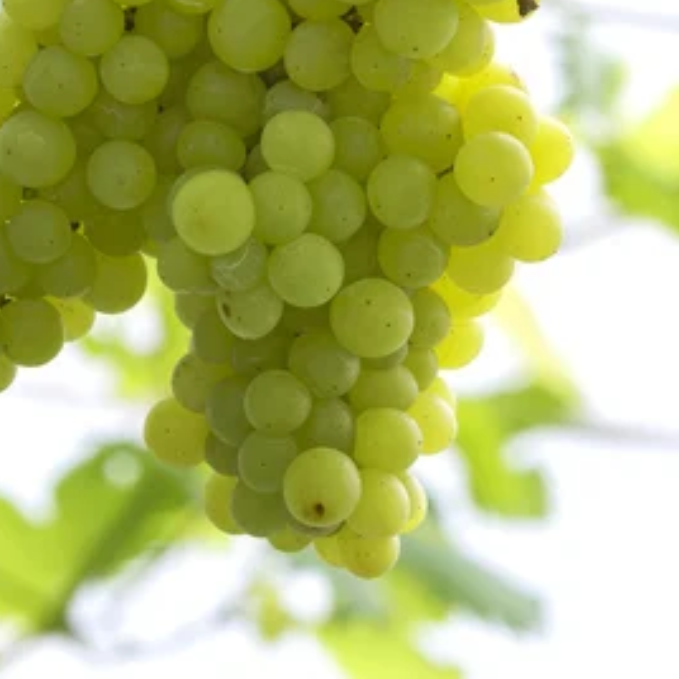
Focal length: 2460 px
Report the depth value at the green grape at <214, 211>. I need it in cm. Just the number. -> 51
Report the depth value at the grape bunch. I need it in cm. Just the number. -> 54
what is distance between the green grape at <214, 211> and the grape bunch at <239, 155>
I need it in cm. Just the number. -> 3
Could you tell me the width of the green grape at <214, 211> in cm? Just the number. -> 2
